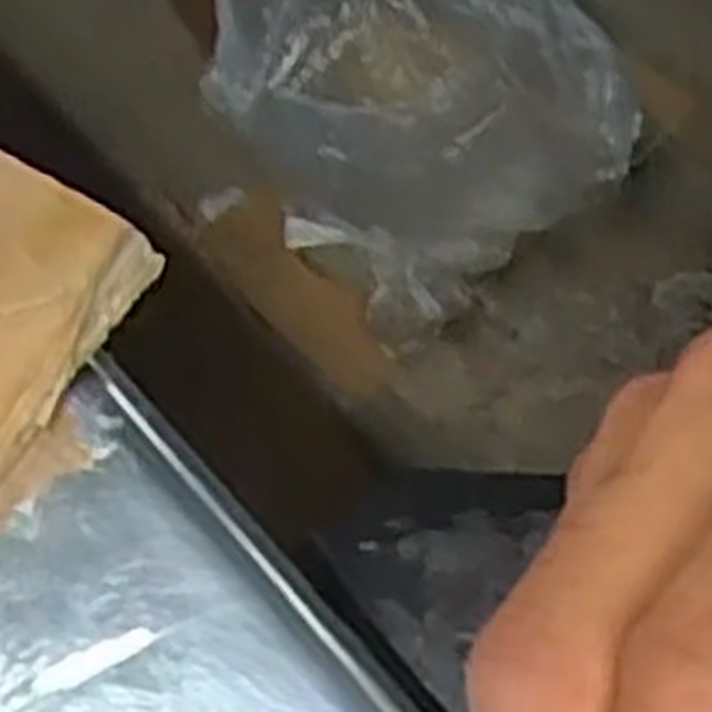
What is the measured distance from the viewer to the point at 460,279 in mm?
1011

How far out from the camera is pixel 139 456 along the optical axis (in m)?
0.313

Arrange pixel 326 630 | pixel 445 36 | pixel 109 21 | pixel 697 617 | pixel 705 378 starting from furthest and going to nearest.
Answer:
pixel 109 21, pixel 445 36, pixel 326 630, pixel 705 378, pixel 697 617

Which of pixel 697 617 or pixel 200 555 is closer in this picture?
pixel 697 617

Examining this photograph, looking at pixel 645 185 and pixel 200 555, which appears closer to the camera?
pixel 200 555

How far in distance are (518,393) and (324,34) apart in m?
0.330

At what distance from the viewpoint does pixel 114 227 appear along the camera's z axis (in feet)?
1.053

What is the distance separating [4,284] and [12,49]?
96.7 cm

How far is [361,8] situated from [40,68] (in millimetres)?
487

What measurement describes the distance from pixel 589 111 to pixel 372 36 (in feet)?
0.581

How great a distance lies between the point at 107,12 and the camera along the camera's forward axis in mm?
1256

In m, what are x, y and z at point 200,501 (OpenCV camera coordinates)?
(-0.033, 0.031, 0.311)

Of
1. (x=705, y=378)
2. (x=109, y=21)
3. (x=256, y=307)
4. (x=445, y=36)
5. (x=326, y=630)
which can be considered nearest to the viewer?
(x=705, y=378)

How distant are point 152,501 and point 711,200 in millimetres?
894

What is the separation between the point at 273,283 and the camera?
1.122 meters

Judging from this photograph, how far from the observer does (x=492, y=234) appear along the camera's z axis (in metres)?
0.972

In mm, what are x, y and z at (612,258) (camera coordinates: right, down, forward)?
(201, -76, 1112)

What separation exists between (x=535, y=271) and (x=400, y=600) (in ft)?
2.545

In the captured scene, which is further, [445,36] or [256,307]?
[256,307]

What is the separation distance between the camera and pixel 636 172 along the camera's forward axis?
3.838 feet

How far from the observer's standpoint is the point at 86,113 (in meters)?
1.225

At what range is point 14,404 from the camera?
1.019ft

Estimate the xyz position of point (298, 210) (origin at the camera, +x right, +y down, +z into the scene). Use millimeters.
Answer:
(-40, -101, 991)
